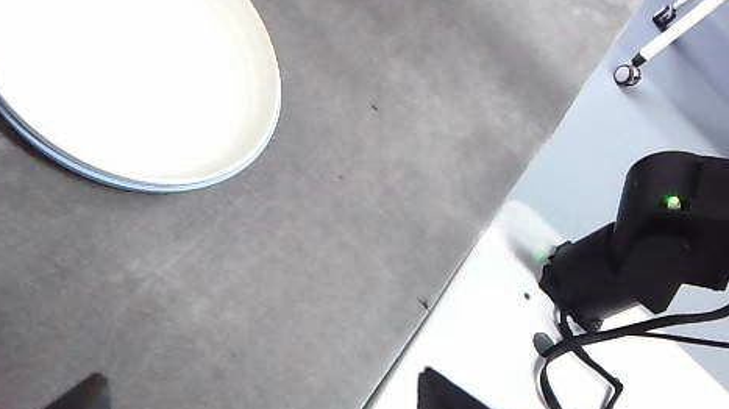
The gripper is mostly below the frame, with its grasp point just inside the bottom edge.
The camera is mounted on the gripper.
Question: Given the gripper's current pointing direction, how far ahead of the fingertips is the white plate seen at (120, 49), in metres? A rough figure will do. Number only.
Answer: 0.37

Question: teleop check: sideways distance from claw to the white plate seen at (120, 49), in metres? A rough figure will do. Number only. Use signs: + is left.
Answer: 0.10

Question: Based on the wrist camera image, which vertical direction must the end effector shift to point directly at the white plate seen at (120, 49)?
Answer: up

